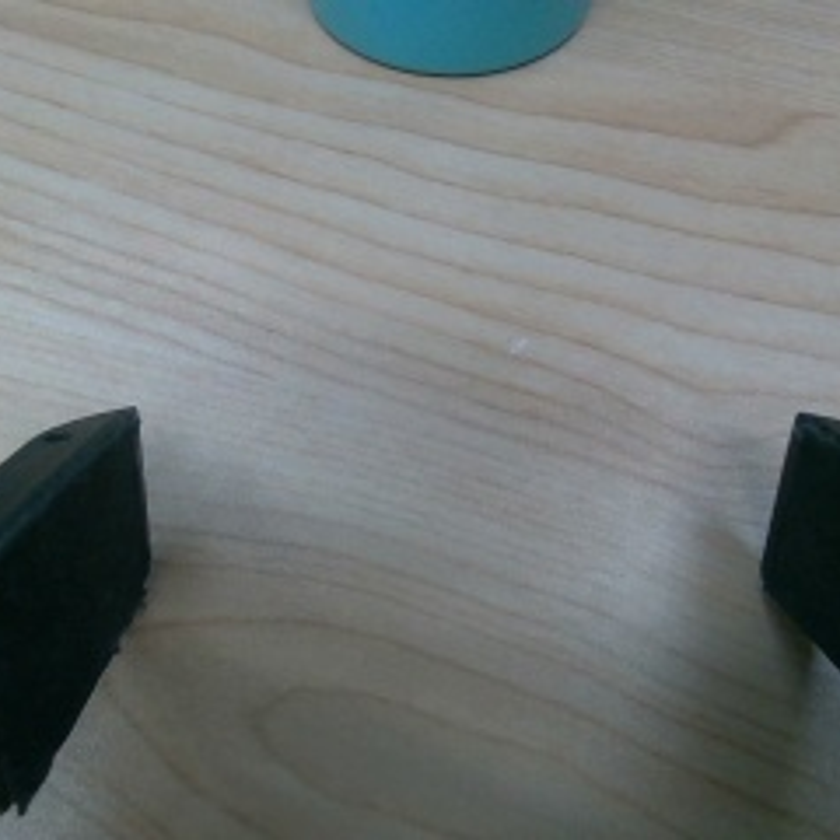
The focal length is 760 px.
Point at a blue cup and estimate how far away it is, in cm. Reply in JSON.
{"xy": [425, 36], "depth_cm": 13.6}
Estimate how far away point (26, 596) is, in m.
0.061
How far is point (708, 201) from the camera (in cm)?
12.8
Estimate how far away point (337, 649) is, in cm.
9.4
